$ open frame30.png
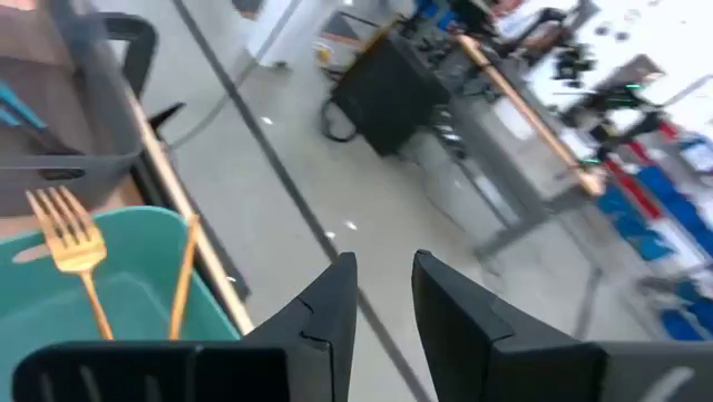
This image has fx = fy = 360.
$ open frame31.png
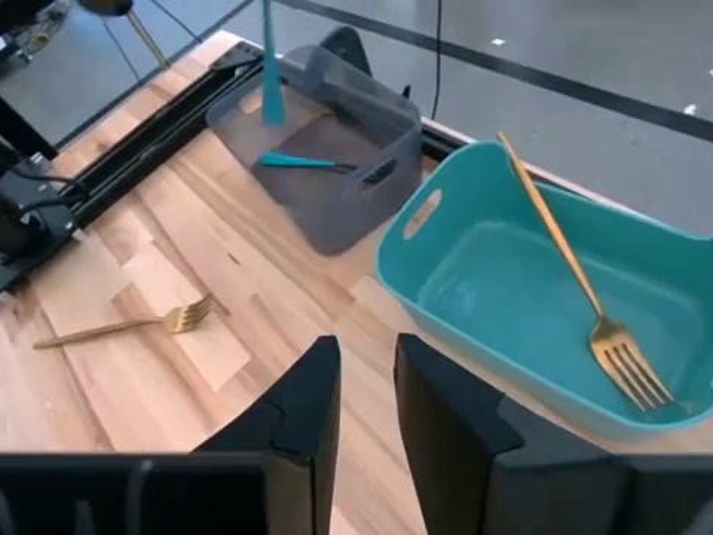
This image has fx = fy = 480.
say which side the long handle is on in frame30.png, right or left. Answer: left
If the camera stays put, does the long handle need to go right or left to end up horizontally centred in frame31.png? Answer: left
